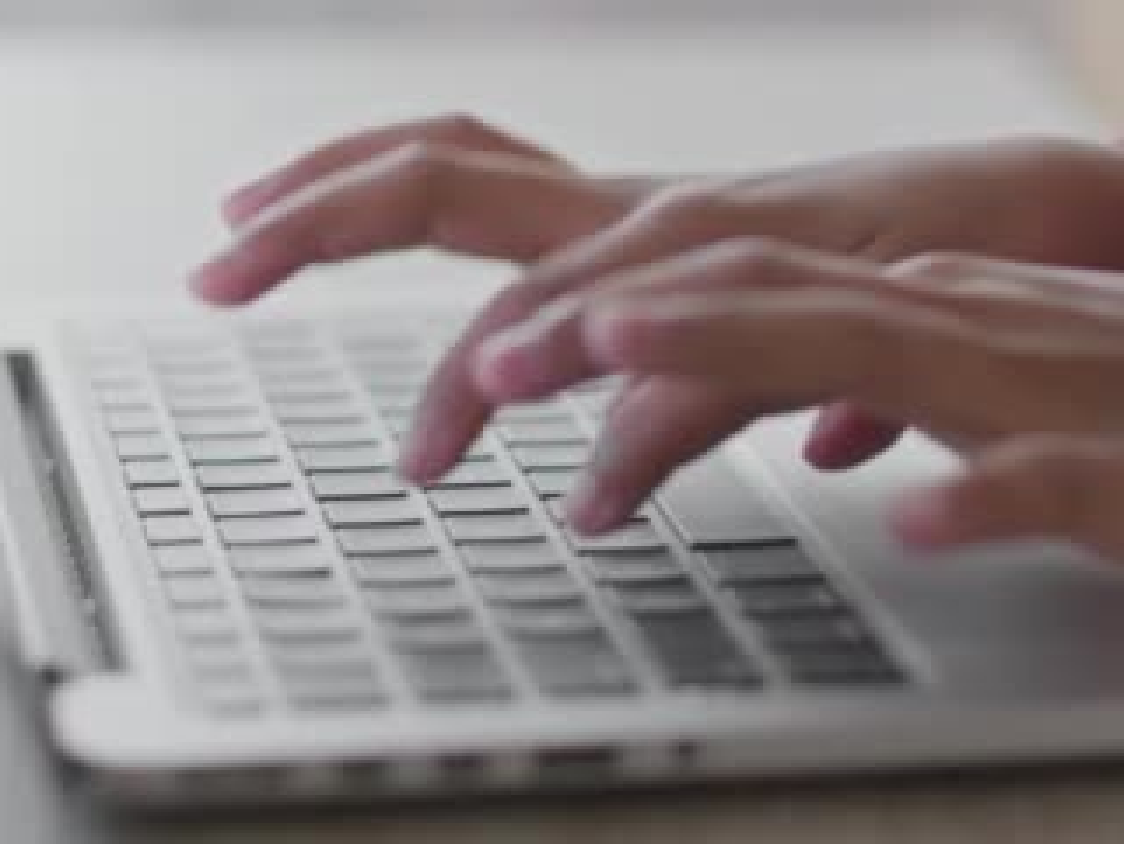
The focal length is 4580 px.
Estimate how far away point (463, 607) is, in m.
0.66
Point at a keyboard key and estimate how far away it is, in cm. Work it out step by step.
Position in the image: (758, 565)
Endpoints: (698, 558), (821, 572)
Size in the image = sqrt((821 - 698)**2 + (572 - 558)**2) = 124 px
Actual size ~ 1.8 cm
Distance = focal length * actual size / size in the image = 4580 * 1.8 / 124 = 66.5 cm
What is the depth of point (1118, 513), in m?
0.65
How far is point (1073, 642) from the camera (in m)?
0.65
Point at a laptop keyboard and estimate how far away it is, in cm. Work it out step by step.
Position in the image: (442, 555)
Endpoints: (106, 443), (898, 667)
Size in the image = sqrt((898 - 106)**2 + (667 - 443)**2) = 823 px
Actual size ~ 12.3 cm
Distance = focal length * actual size / size in the image = 4580 * 12.3 / 823 = 68.4 cm
